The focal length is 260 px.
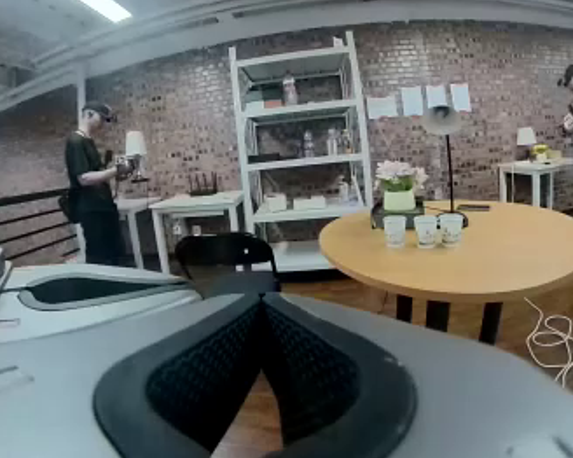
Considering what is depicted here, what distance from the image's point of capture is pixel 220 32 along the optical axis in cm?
217.6

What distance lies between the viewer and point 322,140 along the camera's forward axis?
2439mm

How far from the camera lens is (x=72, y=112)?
254.2 centimetres

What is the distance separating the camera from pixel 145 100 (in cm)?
242.8

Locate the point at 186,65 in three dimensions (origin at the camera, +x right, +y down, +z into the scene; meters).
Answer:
(-1.066, -1.700, 2.298)

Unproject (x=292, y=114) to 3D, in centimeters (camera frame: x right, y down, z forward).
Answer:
(6.3, -96.8, 209.7)

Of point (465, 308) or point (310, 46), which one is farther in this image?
point (310, 46)

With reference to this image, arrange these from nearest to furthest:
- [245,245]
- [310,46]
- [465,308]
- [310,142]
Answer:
[245,245] < [465,308] < [310,142] < [310,46]

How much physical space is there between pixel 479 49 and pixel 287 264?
2.940m

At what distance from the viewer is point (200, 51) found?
7.377 ft

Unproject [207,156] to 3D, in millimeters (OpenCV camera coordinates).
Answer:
(-820, -730, 2552)

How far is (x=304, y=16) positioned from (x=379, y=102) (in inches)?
45.95

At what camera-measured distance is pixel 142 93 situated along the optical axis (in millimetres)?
2408

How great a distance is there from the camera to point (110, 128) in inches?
99.91

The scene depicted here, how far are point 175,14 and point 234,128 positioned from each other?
4.270ft

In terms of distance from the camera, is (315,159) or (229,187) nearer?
(315,159)

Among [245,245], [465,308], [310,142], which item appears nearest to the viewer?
[245,245]

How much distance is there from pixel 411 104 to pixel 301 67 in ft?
3.804

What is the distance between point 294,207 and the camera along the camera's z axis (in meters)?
2.142

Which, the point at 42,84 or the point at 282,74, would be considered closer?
the point at 282,74

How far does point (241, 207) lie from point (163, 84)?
161.0 cm

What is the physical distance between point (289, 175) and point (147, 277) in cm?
247.8

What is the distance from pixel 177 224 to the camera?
270.1 centimetres
